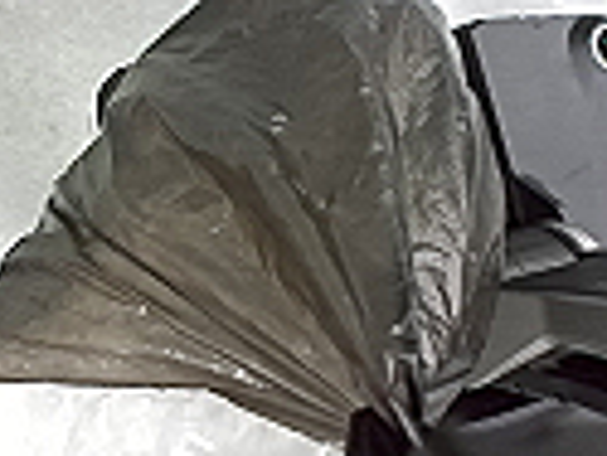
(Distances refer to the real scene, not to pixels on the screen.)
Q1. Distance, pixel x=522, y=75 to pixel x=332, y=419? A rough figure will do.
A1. ~498 mm

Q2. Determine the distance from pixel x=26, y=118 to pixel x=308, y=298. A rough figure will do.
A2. ~697 mm

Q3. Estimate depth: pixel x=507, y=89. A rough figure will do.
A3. ~496 mm

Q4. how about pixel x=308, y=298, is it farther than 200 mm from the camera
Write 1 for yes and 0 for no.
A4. 0

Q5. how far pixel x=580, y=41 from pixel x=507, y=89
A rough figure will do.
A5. ~129 mm

